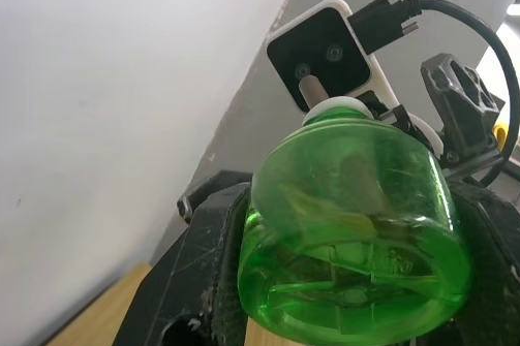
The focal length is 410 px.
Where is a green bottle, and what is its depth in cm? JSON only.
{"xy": [359, 184], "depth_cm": 7.3}
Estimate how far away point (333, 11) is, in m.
0.182
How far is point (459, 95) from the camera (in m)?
0.192
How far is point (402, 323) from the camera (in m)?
0.078
